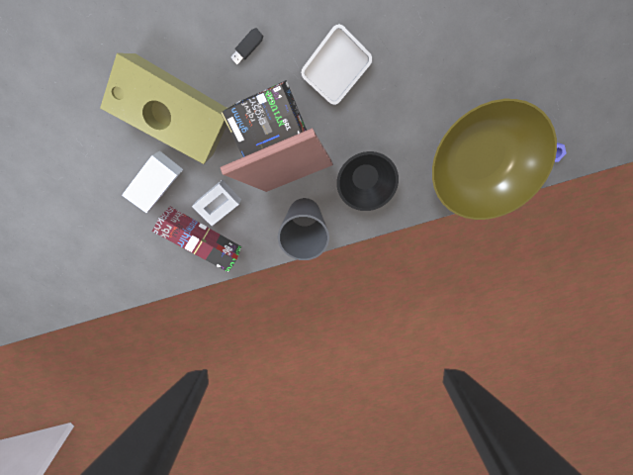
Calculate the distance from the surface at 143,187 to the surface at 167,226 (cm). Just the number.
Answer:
6.7
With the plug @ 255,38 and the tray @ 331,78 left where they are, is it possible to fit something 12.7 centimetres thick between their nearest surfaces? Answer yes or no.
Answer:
No
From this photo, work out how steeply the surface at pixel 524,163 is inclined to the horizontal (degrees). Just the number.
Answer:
44
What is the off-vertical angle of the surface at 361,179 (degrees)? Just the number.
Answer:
90
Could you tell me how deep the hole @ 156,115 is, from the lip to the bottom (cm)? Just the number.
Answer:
3.1
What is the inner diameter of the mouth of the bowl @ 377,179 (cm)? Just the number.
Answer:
8.6
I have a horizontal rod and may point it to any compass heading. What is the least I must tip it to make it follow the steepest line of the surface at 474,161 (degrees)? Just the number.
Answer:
0
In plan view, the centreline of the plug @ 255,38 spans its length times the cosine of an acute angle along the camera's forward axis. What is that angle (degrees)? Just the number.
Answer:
49
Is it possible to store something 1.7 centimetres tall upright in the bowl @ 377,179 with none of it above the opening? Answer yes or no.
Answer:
Yes
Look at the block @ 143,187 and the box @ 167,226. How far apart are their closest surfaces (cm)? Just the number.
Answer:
1.9
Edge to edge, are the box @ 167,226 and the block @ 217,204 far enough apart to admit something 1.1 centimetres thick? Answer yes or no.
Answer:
Yes
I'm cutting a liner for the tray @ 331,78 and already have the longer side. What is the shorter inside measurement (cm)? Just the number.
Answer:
5.9
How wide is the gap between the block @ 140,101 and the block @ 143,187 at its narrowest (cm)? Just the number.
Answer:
3.5
